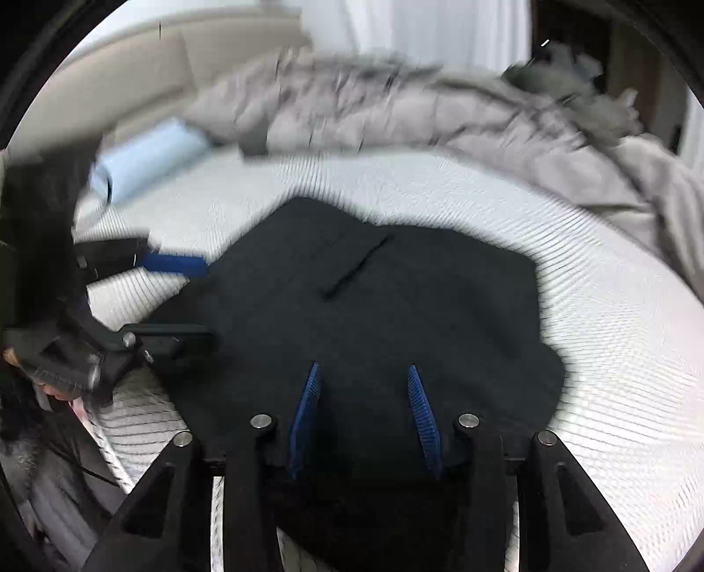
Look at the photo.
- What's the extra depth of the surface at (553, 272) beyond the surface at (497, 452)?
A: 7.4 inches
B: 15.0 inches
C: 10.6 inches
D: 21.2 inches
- A
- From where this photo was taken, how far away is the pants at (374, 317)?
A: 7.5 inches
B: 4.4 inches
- A
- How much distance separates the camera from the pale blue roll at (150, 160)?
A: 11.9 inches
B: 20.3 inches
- B
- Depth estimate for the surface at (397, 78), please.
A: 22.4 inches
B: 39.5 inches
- A
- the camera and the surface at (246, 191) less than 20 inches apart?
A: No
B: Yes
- B
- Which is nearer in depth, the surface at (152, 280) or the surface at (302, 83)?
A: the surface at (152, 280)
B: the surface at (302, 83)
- A
